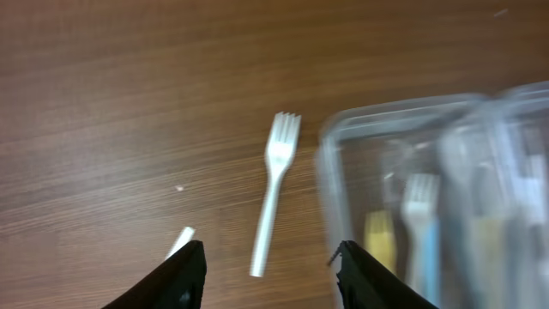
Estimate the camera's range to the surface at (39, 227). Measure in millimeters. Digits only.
279
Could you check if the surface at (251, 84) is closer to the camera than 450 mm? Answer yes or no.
Yes
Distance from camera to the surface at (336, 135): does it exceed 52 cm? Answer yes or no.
No
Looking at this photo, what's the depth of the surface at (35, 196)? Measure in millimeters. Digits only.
282
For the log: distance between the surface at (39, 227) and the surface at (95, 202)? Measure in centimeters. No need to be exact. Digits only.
6
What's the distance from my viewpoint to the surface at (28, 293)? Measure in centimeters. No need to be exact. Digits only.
27
